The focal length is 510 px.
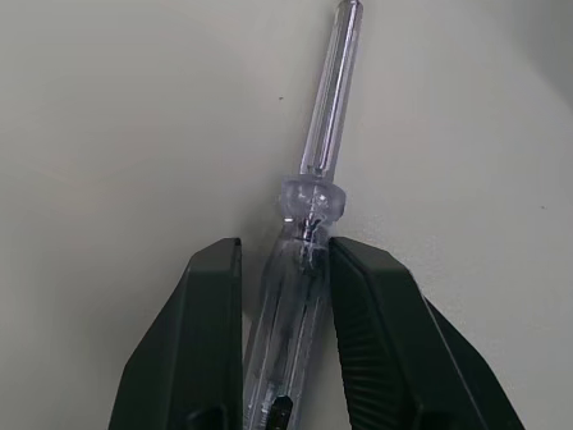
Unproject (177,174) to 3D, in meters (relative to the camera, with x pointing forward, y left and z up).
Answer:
(0.096, 0.021, 0.008)

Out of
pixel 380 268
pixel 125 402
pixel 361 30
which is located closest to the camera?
pixel 125 402

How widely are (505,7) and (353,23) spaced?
0.03 metres

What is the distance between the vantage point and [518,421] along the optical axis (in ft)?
0.21

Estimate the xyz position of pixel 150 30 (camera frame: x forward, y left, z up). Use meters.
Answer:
(0.098, 0.027, 0.037)

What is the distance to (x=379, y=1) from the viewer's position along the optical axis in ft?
0.33

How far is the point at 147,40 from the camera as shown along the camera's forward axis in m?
0.10

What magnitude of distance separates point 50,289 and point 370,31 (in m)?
0.08

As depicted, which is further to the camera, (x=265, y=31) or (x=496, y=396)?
(x=265, y=31)

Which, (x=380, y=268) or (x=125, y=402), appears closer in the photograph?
(x=125, y=402)

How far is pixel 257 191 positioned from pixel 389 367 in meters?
0.04

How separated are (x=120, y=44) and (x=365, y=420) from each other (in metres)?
0.08

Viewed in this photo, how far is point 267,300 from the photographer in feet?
0.31

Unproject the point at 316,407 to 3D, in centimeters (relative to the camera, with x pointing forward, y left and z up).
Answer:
(9.4, -0.5, -3.6)

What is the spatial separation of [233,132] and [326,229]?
0.03 metres

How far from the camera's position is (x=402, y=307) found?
71 millimetres

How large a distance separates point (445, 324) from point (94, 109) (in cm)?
7.4

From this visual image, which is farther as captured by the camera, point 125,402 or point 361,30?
point 361,30

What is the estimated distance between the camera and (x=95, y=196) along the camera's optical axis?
0.09 m

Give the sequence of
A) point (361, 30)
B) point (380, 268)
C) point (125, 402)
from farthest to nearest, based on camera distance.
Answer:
point (361, 30) > point (380, 268) > point (125, 402)

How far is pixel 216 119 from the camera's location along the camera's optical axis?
0.319ft

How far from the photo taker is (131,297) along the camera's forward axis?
92 mm

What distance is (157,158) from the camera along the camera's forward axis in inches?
3.78
